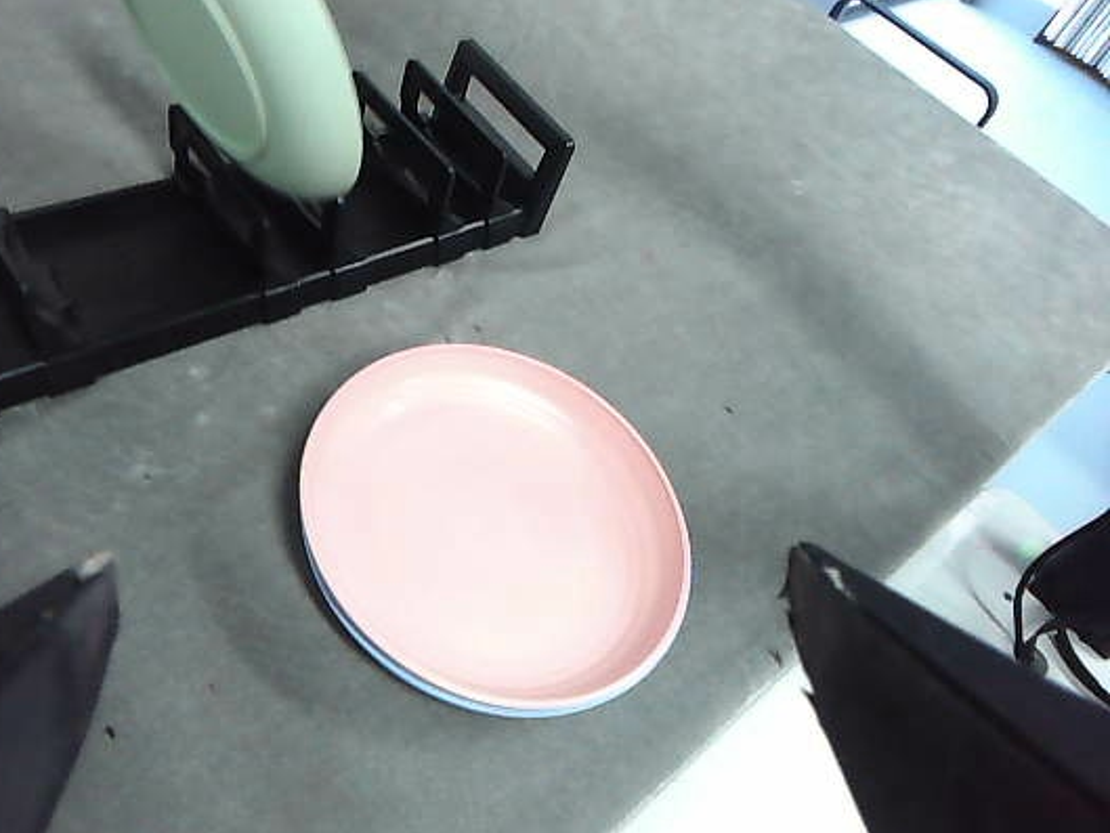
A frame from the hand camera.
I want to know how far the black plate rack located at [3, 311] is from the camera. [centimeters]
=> 50.1cm.
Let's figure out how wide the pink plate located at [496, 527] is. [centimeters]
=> 19.9cm.
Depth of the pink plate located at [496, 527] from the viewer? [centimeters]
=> 48.6cm.
